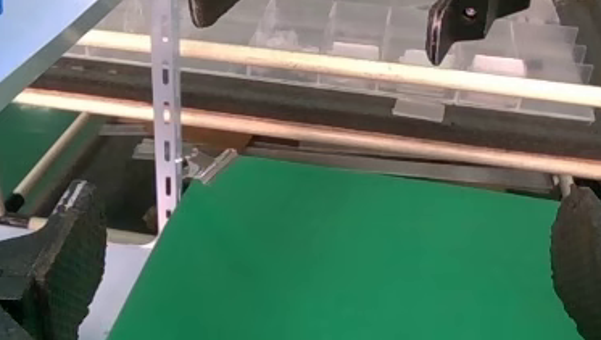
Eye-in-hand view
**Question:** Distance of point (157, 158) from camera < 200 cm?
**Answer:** yes

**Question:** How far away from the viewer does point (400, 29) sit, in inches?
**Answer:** 44.3 in

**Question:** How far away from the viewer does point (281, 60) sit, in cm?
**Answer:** 96.2 cm

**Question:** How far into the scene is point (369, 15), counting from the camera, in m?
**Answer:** 1.170 m

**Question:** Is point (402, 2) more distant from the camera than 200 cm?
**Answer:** no

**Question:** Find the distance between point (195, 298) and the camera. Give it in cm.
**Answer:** 64.1 cm

